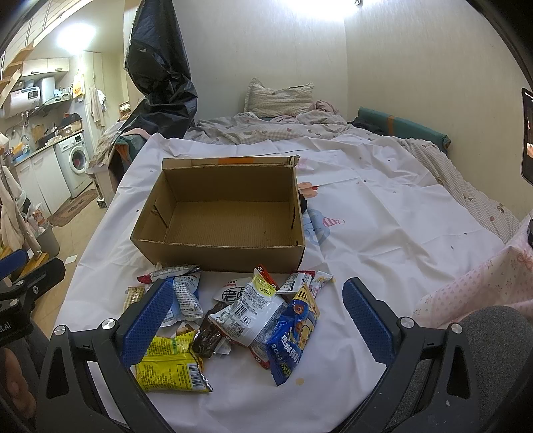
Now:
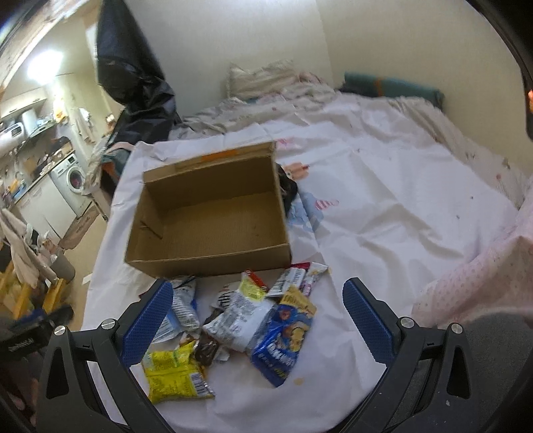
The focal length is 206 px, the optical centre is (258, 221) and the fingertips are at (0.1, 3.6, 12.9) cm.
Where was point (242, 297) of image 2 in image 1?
[253, 291]
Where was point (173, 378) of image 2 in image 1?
[167, 366]
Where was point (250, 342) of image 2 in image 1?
[258, 335]
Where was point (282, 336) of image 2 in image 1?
[293, 330]
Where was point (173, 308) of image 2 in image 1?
[176, 295]
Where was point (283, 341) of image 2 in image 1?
[294, 336]
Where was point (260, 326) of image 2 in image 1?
[268, 321]
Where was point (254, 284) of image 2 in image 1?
[265, 281]
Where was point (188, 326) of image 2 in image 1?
[189, 315]
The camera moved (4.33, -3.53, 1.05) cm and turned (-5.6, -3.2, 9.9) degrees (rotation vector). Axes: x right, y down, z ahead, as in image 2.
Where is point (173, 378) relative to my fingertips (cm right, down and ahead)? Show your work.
In image 1: (167, 366)
Lens distortion: too large to triangulate
Depth by eye ≈ 19.2 cm
Right of the camera ≈ -11.1 cm
Down from the camera ≈ 20.3 cm
Offset = (right, down, depth) - fingertips = (-11.1, 20.3, 19.2) - (0.1, 3.6, 12.9) = (-11.2, 16.7, 6.3) cm
Between the fingers? no
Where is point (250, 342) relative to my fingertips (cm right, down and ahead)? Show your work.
In image 1: (258, 335)
Lens distortion: too large to triangulate
Depth by eye ≈ 21.5 cm
Right of the camera ≈ -0.9 cm
Down from the camera ≈ 14.4 cm
Offset = (right, down, depth) - fingertips = (-0.9, 14.4, 21.5) - (0.1, 3.6, 12.9) = (-1.0, 10.8, 8.6) cm
Between the fingers? no
